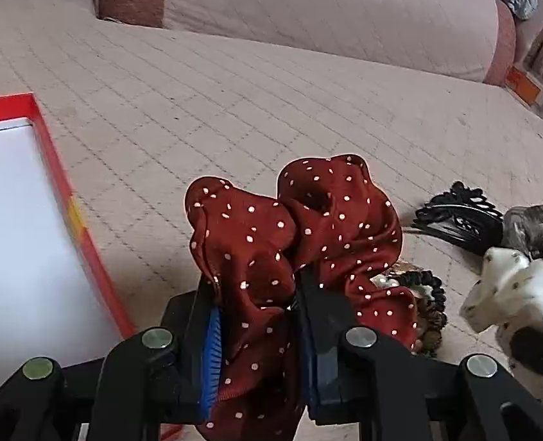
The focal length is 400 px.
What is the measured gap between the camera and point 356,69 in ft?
1.745

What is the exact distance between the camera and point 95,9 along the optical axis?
0.486 meters

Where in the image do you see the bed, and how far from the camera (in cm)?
(199, 91), 37.2 cm

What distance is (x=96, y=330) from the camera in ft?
0.588

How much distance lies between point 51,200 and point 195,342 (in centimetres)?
19.5

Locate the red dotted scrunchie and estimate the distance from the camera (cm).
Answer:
(295, 245), 11.0 cm

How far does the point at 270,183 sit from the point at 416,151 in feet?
0.638

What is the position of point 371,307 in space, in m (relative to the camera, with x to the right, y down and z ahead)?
(0.029, 0.026, 0.113)

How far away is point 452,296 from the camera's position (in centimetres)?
27.8

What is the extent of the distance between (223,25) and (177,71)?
0.175 metres

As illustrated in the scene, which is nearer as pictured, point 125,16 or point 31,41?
point 31,41

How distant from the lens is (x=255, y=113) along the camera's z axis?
1.224 ft

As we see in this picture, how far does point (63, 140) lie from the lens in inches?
10.82

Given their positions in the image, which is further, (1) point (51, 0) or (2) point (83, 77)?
(1) point (51, 0)

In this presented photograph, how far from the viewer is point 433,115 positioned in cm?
48.9

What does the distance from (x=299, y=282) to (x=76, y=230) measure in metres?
0.153

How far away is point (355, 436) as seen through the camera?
0.611 feet

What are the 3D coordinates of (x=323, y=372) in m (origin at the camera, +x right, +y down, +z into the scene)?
(0.010, 0.031, 0.075)

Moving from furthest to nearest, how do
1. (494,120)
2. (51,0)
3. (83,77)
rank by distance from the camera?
(494,120), (51,0), (83,77)
